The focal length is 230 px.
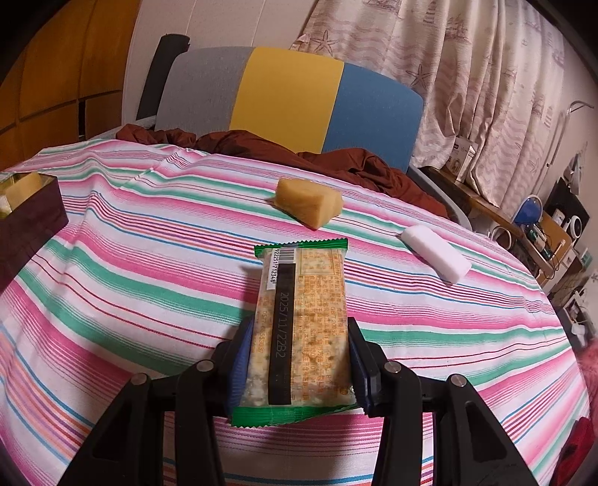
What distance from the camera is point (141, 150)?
311 millimetres

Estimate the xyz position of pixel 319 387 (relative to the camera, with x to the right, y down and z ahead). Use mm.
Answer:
(9, 52, 85)

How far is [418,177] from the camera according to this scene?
2.513ft

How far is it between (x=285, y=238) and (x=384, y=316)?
0.113m

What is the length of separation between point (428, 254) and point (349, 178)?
9.16 inches

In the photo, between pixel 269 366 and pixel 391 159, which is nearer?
pixel 269 366

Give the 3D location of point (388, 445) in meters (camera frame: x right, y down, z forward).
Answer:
(0.024, 0.049, 0.043)

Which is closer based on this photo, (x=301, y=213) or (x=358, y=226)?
(x=301, y=213)

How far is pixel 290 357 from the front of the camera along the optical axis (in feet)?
0.309

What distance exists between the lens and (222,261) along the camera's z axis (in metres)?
0.172

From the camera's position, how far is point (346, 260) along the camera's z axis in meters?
0.214

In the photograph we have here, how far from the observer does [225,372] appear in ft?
0.242

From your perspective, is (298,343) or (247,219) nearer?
(298,343)

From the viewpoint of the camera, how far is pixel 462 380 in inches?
2.42

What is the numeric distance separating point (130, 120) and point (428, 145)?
172.2 cm

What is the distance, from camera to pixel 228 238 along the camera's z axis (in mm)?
194

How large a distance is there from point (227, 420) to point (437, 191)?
81.4cm

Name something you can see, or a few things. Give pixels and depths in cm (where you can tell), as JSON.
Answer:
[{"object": "green-edged cracker packet", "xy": [302, 329], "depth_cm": 10.4}, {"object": "brown garment", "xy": [336, 160], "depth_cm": 49.3}, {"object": "dark box", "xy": [29, 221]}, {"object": "white bar", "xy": [435, 254], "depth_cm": 24.2}, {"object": "yellow wedge", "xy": [308, 202], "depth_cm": 22.9}, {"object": "striped tablecloth", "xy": [149, 261], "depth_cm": 15.0}]
